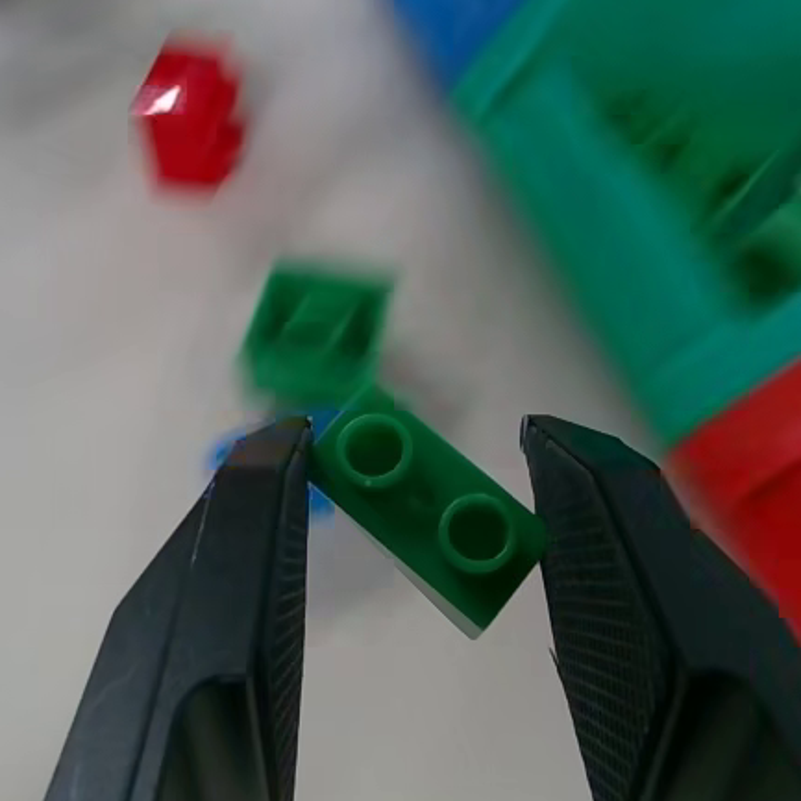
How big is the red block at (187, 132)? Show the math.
Physical span ~ 4.0 cm
Edges: (187, 47), (187, 184)
Apparent span = 184 - 47 = 137 px
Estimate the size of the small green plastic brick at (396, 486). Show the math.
Physical span ~ 3.1 cm
Edges: (327, 428), (516, 588)
Apparent span = sqrt((516 - 327)**2 + (588 - 428)**2) = 248 px
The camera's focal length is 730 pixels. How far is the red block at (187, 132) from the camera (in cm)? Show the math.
Depth = focal length * physical span / apparent span = 730 * 4.0 / 137 = 21.3 cm
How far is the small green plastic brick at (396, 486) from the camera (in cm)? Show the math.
Depth = focal length * physical span / apparent span = 730 * 3.1 / 248 = 9.1 cm
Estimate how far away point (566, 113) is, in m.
0.192
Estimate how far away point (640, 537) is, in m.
0.067
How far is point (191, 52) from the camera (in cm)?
21.7
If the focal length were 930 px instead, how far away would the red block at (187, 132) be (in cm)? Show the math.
Depth = focal length * physical span / apparent span = 930 * 4.0 / 137 = 27.2 cm
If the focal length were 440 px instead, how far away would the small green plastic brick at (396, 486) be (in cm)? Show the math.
Depth = focal length * physical span / apparent span = 440 * 3.1 / 248 = 5.5 cm
